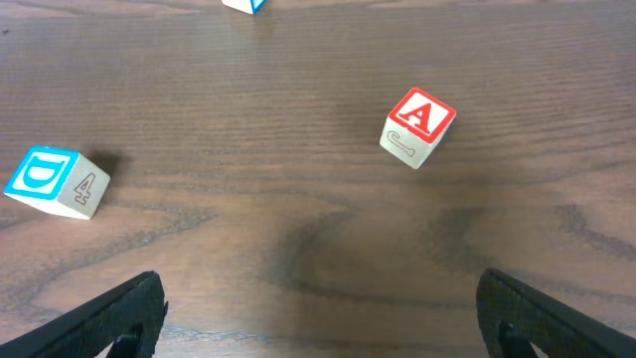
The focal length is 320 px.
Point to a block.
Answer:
(419,126)

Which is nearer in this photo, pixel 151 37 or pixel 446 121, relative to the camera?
pixel 446 121

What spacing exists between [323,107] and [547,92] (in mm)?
158

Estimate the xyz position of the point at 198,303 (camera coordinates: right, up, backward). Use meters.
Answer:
(-0.062, -0.067, -0.169)

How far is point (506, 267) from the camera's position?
17.5 cm

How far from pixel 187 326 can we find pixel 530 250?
0.190m

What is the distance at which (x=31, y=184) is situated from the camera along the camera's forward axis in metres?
0.168

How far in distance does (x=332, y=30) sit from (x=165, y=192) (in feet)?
0.573

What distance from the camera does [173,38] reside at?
0.254 meters

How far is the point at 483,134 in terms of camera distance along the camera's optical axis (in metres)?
0.211

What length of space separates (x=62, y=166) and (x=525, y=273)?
256 mm

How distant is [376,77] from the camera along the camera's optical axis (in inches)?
9.21

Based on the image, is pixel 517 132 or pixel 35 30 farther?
pixel 35 30

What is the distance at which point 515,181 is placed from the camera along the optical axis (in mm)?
197

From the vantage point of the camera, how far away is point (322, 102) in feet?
0.737

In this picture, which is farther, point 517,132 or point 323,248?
point 517,132

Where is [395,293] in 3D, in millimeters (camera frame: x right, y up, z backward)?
(42, -61, -170)

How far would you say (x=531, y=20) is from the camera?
25.6cm
